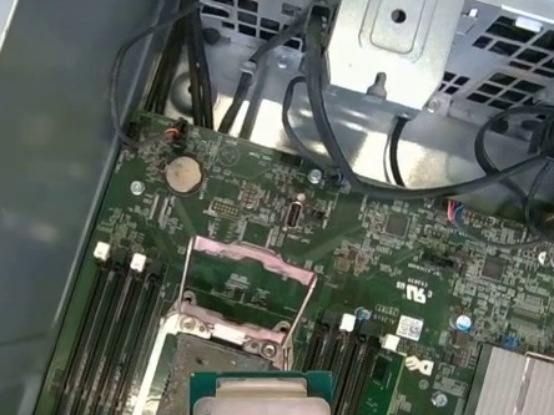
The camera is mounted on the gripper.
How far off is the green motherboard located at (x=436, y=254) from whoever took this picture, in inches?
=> around 11.1 inches
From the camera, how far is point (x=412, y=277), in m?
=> around 0.281 meters
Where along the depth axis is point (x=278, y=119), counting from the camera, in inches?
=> around 11.9 inches
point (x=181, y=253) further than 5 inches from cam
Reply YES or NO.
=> YES
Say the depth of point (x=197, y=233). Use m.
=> around 0.276 meters
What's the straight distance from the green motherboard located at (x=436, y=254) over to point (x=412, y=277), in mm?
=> around 18 millimeters
